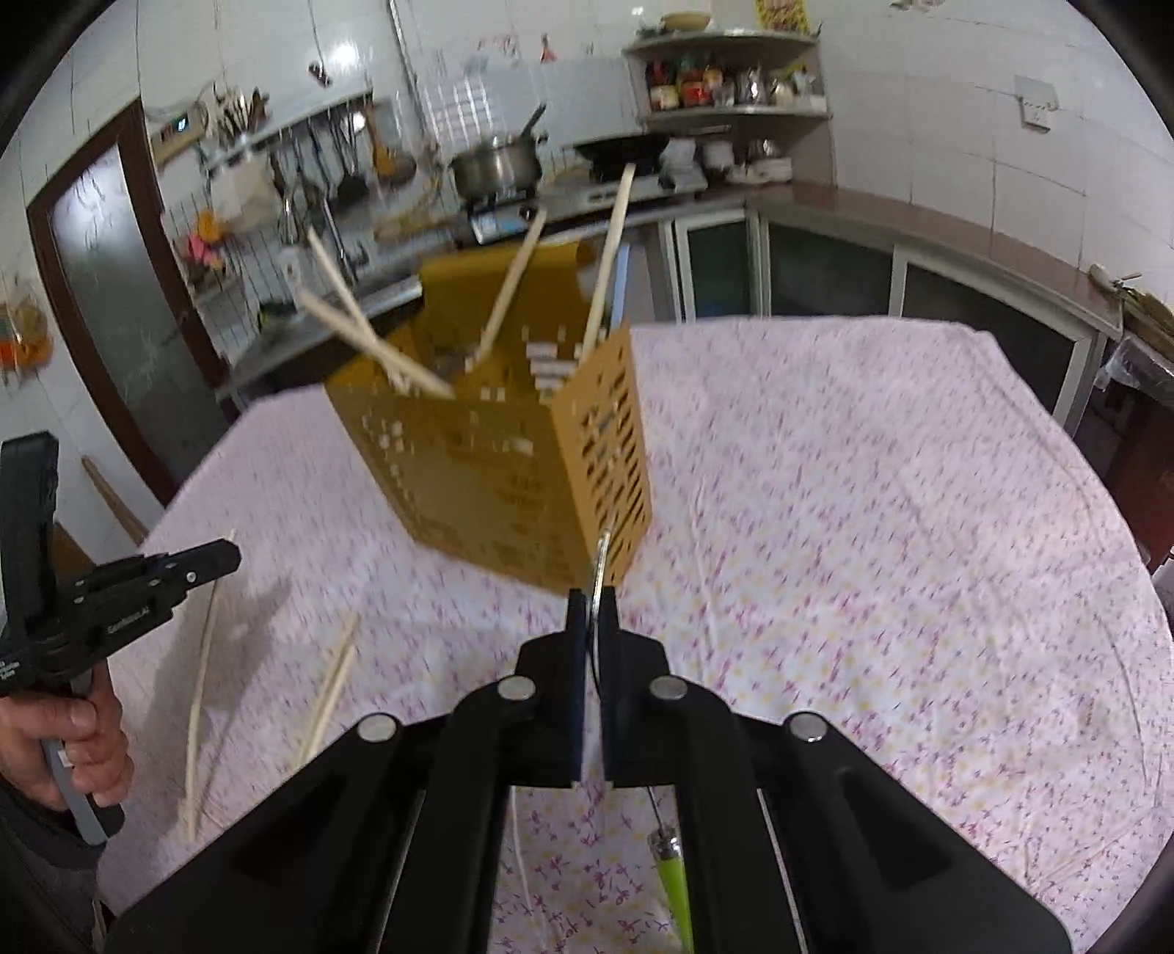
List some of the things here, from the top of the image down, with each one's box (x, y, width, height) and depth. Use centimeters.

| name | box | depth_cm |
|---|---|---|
| metal cooking pot | [450, 103, 96, 100] | 96.8 |
| black ladle | [327, 112, 43, 102] | 100.2 |
| black wok | [573, 134, 97, 47] | 109.9 |
| wooden chopstick | [580, 163, 55, 200] | 18.3 |
| gas stove | [467, 166, 240, 79] | 100.2 |
| wooden chopstick | [467, 208, 80, 163] | 20.1 |
| yellow perforated basket | [327, 243, 325, 350] | 17.4 |

